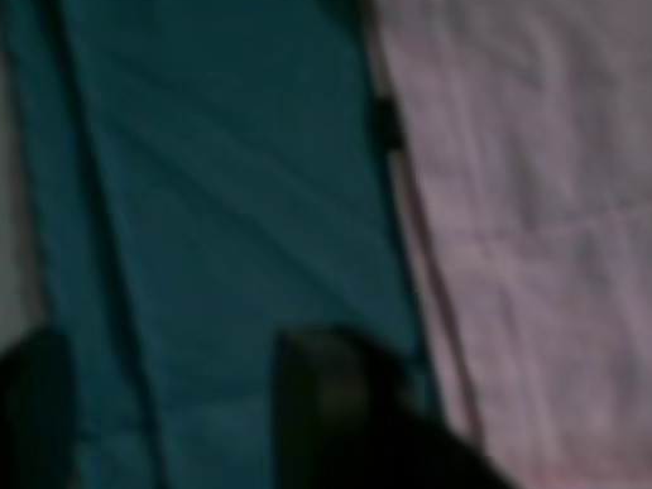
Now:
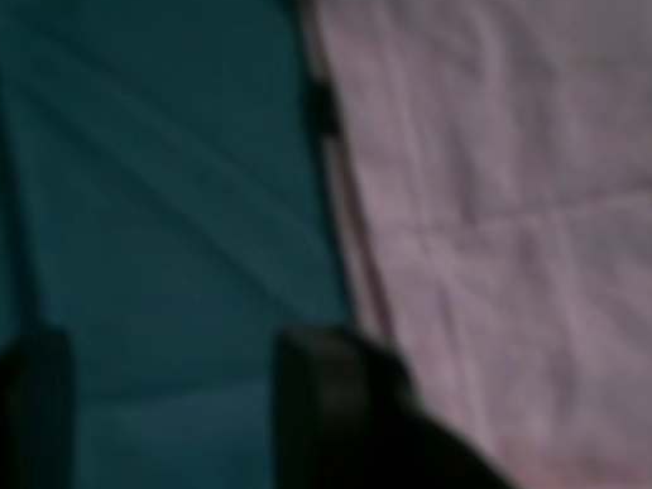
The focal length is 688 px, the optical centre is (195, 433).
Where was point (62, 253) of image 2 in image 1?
[151, 267]
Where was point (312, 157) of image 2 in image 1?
[378, 170]
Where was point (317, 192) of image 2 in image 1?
[386, 204]
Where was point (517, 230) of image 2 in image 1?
[577, 234]
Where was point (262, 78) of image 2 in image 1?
[332, 99]
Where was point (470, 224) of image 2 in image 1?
[531, 229]
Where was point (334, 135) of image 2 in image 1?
[398, 149]
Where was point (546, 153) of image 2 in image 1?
[605, 159]
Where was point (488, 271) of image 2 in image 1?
[549, 273]
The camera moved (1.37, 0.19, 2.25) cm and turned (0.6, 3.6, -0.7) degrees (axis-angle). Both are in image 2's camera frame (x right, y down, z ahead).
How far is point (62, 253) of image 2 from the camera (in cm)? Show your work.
In image 1: (151, 267)
Lens distortion: small
Corrected for the turn = (151, 267) rotated by (-0.6, -3.6, 0.7) degrees = (110, 273)
Parallax in x = 110 - 62 = 48 px
Pixels from centre = 110 - 195 = -85 px
Depth = (focal length · move right - pixels from centre · move ahead) / parallax = (688 · 1.37 - (-85) · 2.25) / 48 = (942.56 - (-191.25)) / 48 = 1133.81 / 48 = 23.6 cm
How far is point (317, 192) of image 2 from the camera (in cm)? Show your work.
In image 1: (386, 204)
Lens distortion: small
Corrected for the turn = (386, 204) rotated by (-0.6, -3.6, 0.7) degrees = (342, 217)
Parallax in x = 342 - 317 = 25 px
Pixels from centre = 342 - 195 = 147 px
Depth = (focal length · move right - pixels from centre · move ahead) / parallax = (688 · 1.37 - 147 · 2.25) / 25 = (942.56 - 330.75) / 25 = 611.81 / 25 = 24.5 cm
